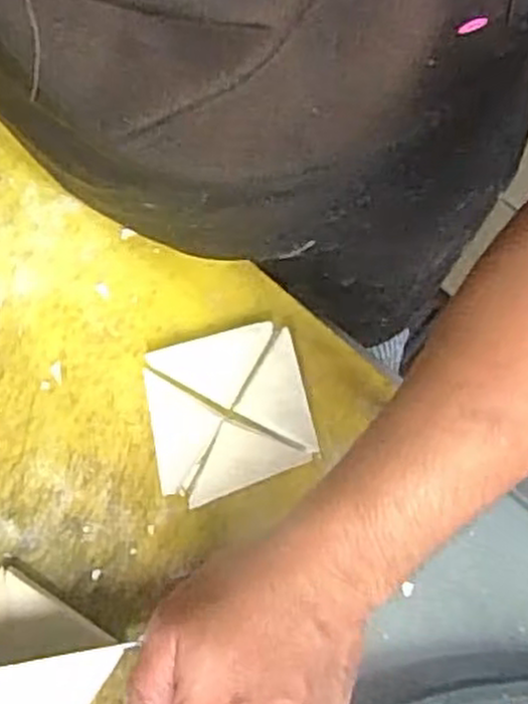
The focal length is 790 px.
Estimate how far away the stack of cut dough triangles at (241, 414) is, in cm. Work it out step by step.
Opposite edges: (204, 335), (244, 489)
Actual size ≈ 9.1 cm
Size in the image = sqrt((244 - 204)^2 + (489 - 335)^2) = 159 px
Depth = focal length * actual size / size in the image = 790 * 9.1 / 159 = 45.2 cm
